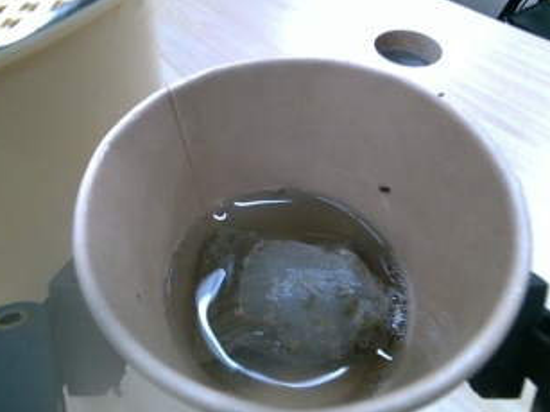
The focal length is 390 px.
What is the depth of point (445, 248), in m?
0.086
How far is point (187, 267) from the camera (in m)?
0.119
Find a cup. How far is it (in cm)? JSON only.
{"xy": [316, 126], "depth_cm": 10.5}
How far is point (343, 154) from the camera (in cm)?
11.0
